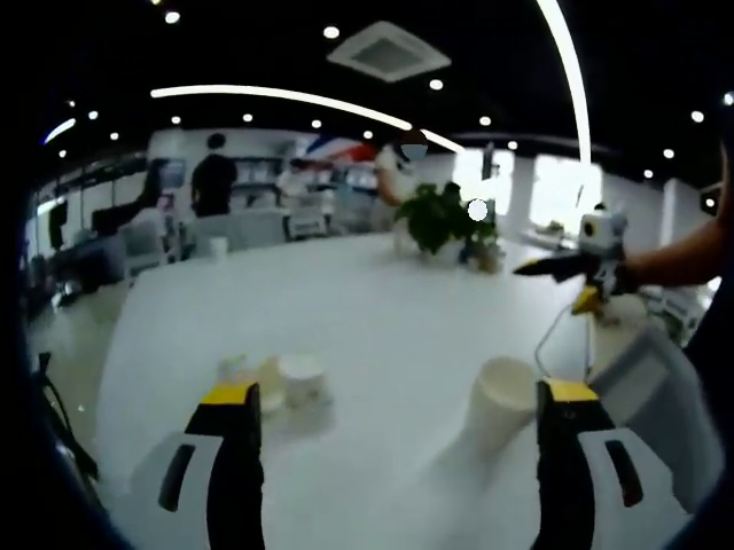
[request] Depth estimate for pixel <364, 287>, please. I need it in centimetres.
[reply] 67.0
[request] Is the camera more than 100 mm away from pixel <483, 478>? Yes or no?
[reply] yes
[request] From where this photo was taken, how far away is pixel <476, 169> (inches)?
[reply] 197.0
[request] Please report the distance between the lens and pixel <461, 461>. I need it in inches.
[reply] 8.1
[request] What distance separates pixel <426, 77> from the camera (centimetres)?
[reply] 264.1
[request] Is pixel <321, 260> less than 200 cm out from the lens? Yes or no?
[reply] yes
